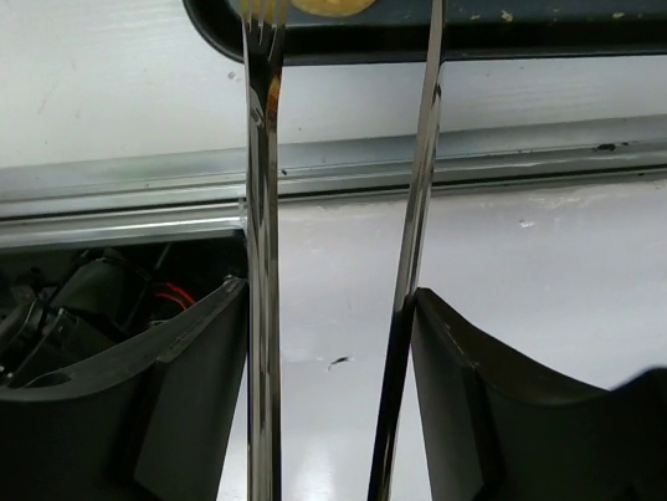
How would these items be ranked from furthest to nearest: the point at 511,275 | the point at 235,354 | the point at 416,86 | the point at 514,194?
the point at 511,275
the point at 514,194
the point at 416,86
the point at 235,354

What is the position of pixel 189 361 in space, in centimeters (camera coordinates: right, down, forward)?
(-2.9, 2.2, 9.8)

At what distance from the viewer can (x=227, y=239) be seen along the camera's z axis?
0.343 m

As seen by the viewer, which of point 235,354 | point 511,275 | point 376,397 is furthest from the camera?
point 376,397

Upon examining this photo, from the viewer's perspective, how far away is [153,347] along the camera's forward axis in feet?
0.308

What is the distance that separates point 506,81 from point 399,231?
0.117 meters

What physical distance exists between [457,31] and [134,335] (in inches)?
10.46

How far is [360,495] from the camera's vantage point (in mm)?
530

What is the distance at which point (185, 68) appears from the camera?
280mm

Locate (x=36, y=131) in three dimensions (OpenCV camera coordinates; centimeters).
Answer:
(-18.2, -7.3, 30.0)

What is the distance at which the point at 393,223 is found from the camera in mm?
331

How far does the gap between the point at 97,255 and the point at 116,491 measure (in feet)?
0.983

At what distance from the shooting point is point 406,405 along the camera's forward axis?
0.439 metres

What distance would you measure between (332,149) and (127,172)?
13.4 centimetres

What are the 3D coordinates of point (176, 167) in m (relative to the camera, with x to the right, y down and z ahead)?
(-0.100, -0.054, 0.315)

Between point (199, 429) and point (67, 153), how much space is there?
26.6cm

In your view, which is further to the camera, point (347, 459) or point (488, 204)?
point (347, 459)

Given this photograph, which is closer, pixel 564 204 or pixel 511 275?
pixel 564 204

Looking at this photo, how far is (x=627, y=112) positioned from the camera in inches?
11.67

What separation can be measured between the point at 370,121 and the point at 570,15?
0.126 m

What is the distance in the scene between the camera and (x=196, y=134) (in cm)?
30.2

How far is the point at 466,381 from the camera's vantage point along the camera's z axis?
0.076 metres

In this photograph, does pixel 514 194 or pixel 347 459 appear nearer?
pixel 514 194
